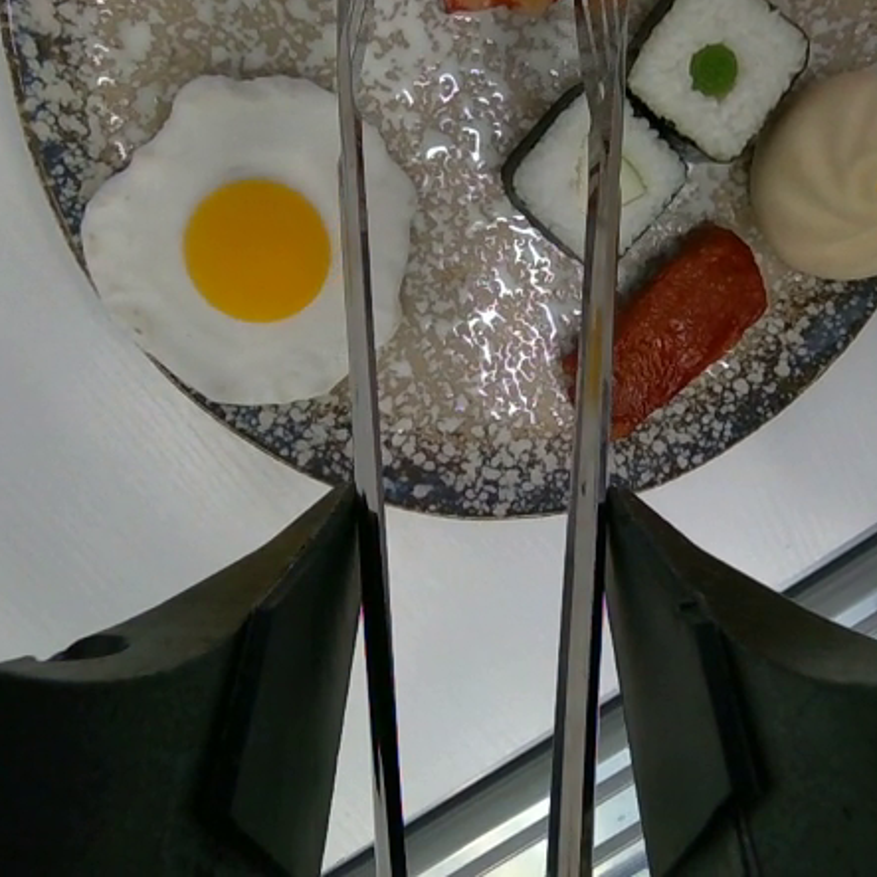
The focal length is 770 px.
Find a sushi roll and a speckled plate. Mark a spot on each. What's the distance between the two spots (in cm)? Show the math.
Sushi roll: pixel (721, 56), depth ≈ 21.0 cm
Speckled plate: pixel (119, 14), depth ≈ 20.2 cm
Gap in the image plane ≈ 16.1 cm
Depth gap = 21.0 − 20.2 = 0.8 cm
Straight-line distance = √(gap in the image plane² + depth gap²) = √(16.1² + 0.8²) = 16.1 cm
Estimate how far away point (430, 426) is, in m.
0.250
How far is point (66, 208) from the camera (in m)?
0.203
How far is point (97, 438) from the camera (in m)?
0.244
